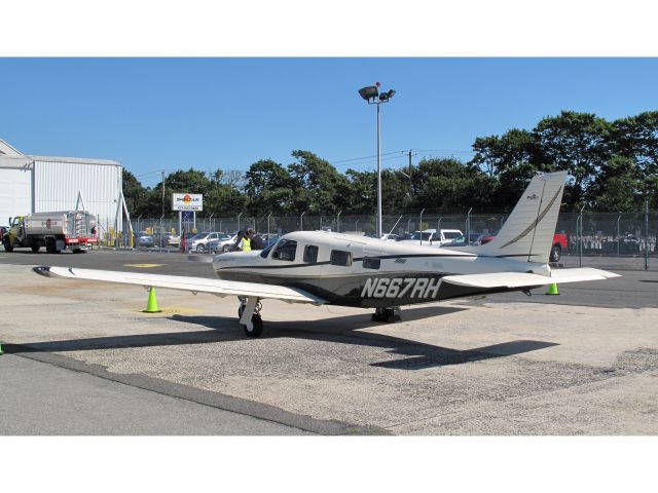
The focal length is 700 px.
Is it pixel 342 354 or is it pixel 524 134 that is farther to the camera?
pixel 524 134

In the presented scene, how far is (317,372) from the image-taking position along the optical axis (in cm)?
1009

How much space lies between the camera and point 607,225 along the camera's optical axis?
3716 cm

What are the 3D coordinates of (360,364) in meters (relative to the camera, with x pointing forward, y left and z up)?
(10.67, -0.48, -1.79)

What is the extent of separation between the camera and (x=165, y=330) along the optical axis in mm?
14133

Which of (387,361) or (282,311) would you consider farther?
(282,311)

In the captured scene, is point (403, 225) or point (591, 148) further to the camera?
point (591, 148)

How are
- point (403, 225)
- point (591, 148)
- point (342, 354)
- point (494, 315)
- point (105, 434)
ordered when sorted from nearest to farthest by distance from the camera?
point (105, 434) < point (342, 354) < point (494, 315) < point (403, 225) < point (591, 148)

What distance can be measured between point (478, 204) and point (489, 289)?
4987 cm

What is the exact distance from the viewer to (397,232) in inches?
1818

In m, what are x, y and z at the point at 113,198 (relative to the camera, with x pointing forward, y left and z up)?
(76.25, 23.38, 5.19)

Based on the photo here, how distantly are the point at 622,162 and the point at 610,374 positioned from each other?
49232 millimetres

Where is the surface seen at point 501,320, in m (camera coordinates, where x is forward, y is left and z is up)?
(15.35, -3.76, -1.63)

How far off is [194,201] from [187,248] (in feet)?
26.1

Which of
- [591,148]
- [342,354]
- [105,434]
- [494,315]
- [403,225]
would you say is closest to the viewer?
[105,434]

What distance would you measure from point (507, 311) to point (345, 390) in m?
9.03

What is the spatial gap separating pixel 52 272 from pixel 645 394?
8.79 m

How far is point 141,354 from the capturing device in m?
11.3

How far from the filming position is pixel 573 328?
555 inches

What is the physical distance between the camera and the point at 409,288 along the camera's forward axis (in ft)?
41.4

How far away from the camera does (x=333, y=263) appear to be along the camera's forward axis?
13.6 metres

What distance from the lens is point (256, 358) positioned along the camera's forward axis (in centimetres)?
1116

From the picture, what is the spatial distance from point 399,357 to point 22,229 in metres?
49.4
